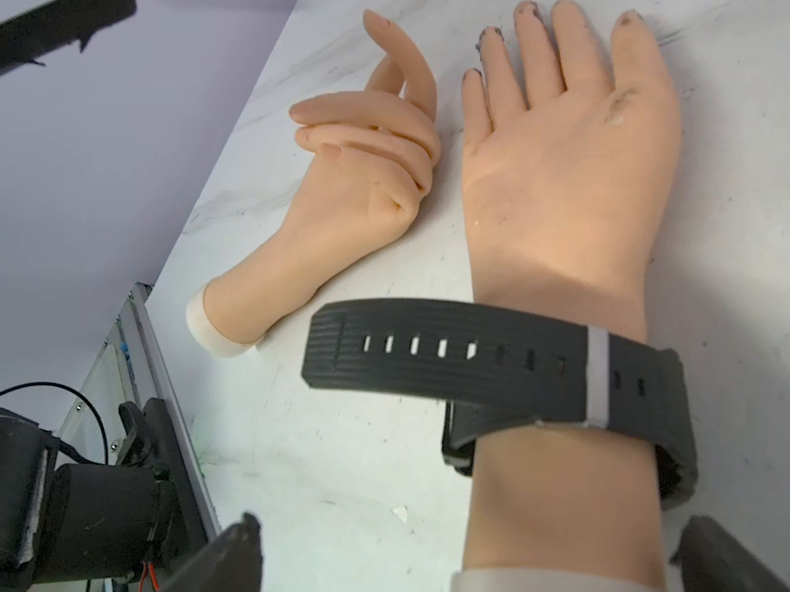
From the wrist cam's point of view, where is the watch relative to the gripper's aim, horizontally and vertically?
1.1 cm right and 2.2 cm up, then it's aligned.
